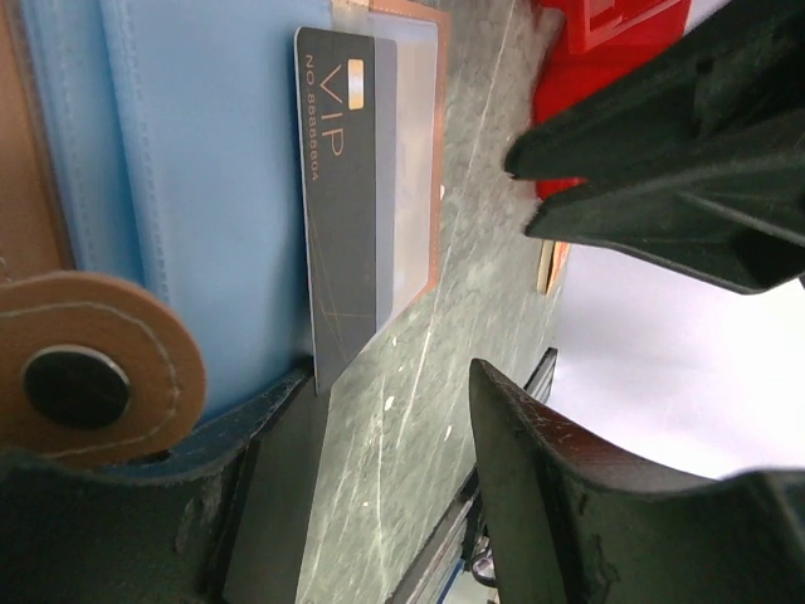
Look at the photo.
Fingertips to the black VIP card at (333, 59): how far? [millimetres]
From the fingertips, the distance to the black VIP card at (333, 59) comes to 85 millimetres.
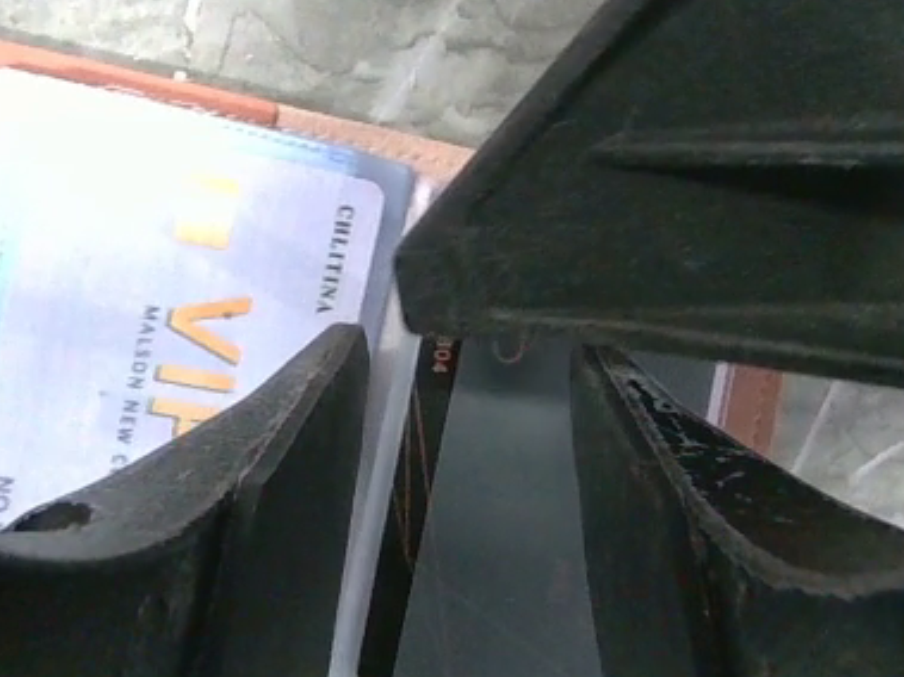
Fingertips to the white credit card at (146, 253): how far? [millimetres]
From the fingertips, the distance to the white credit card at (146, 253) comes to 55 millimetres.
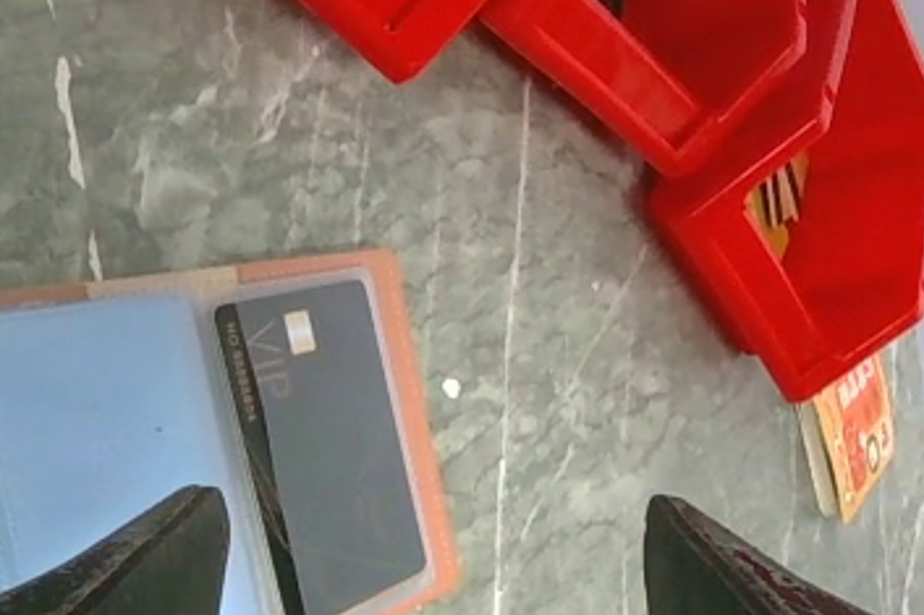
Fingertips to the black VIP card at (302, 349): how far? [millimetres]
From the fingertips, the distance to the black VIP card at (302, 349) comes to 130 millimetres.
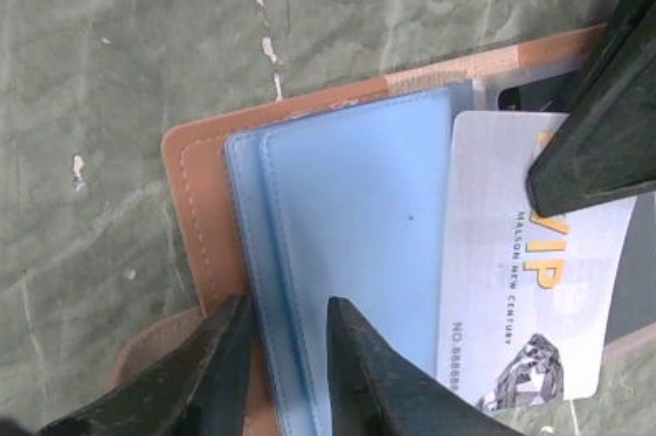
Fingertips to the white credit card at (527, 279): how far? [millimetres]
From the fingertips, the distance to the white credit card at (527, 279) comes to 70 millimetres.
